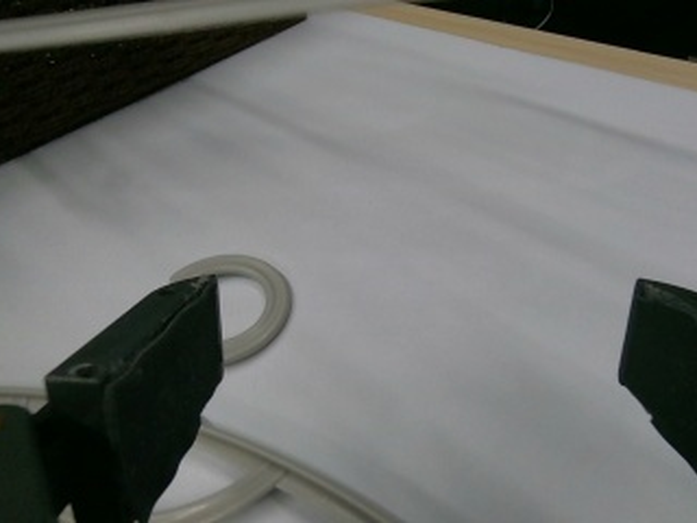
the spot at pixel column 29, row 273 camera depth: 10.7 inches.
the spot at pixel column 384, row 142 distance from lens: 12.5 inches.
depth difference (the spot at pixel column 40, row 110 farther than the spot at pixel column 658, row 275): 5.3 inches.
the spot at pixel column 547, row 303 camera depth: 8.4 inches.
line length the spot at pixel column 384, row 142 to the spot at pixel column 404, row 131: 0.7 inches.
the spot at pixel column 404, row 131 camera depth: 12.8 inches.
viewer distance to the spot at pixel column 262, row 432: 7.5 inches.
